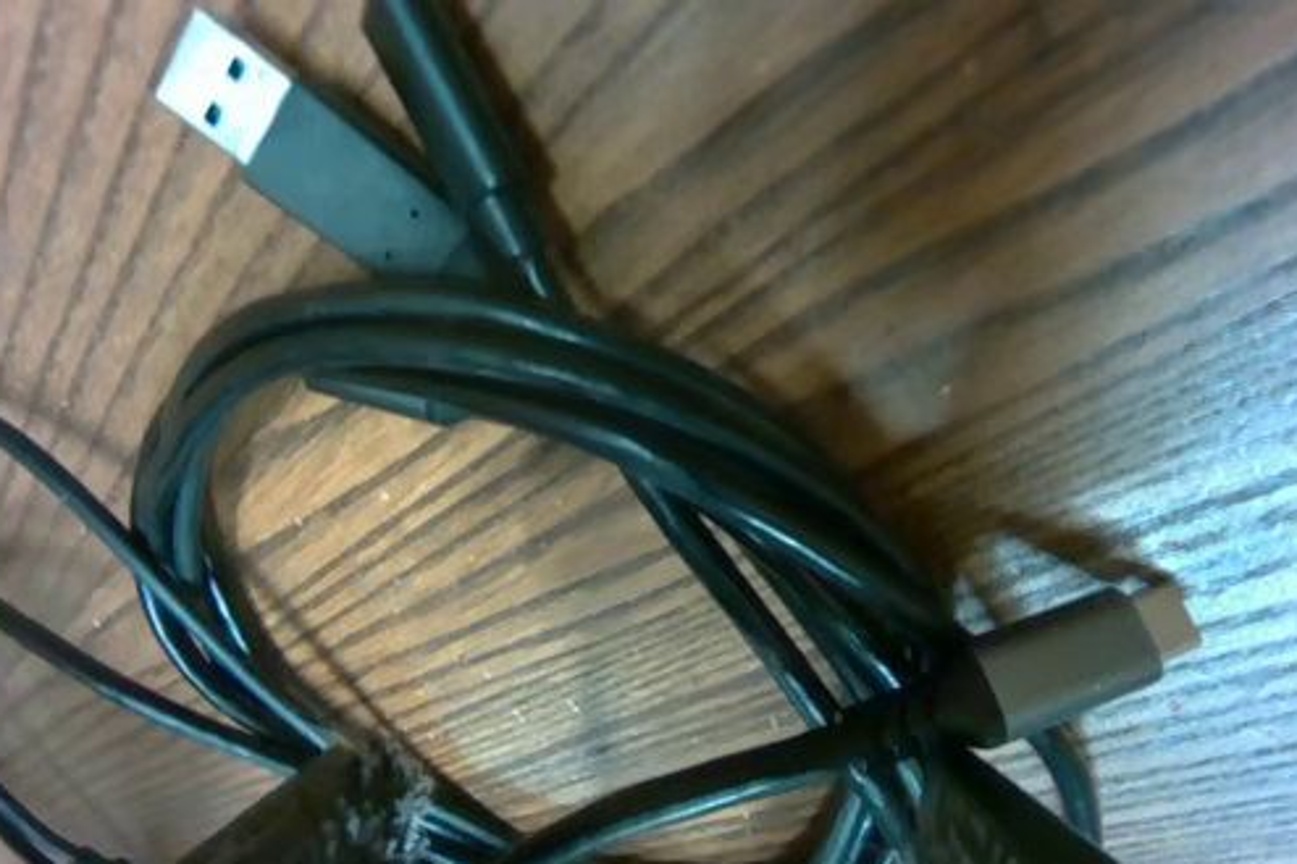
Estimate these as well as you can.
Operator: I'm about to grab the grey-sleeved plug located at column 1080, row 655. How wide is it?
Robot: 0.011 meters
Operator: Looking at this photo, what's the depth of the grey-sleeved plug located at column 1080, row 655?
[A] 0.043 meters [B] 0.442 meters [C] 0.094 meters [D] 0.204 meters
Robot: C
